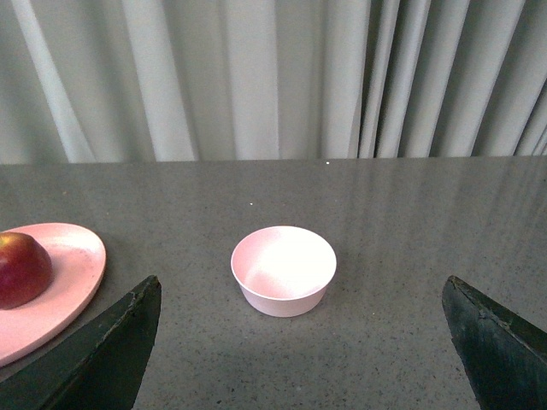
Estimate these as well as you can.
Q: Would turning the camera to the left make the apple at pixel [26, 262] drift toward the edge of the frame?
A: No
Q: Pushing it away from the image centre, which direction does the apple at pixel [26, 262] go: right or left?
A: Left
